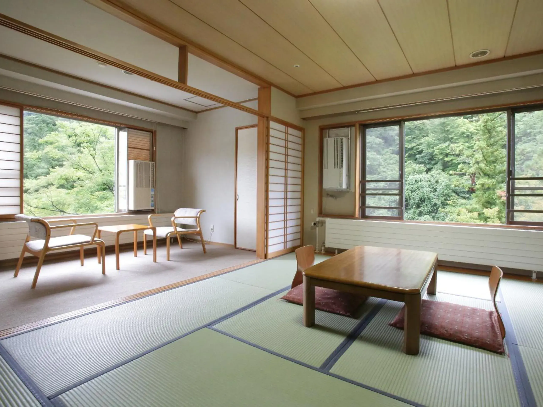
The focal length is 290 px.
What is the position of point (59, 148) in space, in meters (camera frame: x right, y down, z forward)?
(-4.58, -1.20, 6.53)

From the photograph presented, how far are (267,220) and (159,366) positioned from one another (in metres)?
3.07

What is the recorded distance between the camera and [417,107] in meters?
4.40

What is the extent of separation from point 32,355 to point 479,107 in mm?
5385

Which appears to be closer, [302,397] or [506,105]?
[302,397]

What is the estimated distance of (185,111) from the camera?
6.24 meters

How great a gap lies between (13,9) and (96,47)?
804 millimetres

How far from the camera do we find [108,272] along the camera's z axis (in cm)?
398

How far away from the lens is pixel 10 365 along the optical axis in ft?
6.00

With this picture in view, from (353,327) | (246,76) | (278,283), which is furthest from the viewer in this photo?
(246,76)

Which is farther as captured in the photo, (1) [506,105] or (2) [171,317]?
(1) [506,105]

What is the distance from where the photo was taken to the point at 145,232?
4.97 metres

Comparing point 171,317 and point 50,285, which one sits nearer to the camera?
point 171,317

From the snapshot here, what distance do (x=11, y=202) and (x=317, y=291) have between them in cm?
452

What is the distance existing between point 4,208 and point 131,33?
10.3 ft

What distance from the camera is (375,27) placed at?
114 inches

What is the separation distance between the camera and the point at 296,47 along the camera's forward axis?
337 centimetres

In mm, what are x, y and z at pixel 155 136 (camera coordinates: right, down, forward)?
(-2395, -1399, 6173)

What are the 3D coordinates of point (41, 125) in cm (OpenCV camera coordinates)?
(-483, -165, 637)

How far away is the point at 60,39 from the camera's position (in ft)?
7.53

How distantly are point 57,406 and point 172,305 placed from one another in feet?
4.34

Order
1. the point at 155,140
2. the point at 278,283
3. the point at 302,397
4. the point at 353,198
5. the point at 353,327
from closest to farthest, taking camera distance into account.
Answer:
the point at 302,397
the point at 353,327
the point at 278,283
the point at 353,198
the point at 155,140

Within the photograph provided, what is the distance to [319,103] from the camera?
4933mm
